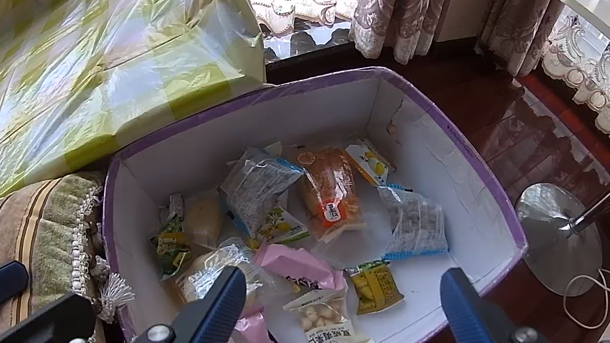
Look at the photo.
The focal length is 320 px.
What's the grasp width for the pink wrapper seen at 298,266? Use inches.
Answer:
Around 1.2 in, I'd say.
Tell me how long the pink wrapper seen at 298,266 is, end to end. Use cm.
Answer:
Looks like 8.3 cm.
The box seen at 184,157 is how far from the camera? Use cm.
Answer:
Depth: 28.7 cm.
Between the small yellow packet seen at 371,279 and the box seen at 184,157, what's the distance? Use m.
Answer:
Somewhere around 0.221 m.
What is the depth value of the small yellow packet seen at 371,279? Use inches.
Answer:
The small yellow packet seen at 371,279 sits about 11.5 in away.
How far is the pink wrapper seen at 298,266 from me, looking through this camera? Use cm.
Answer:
Somewhere near 27.1 cm.
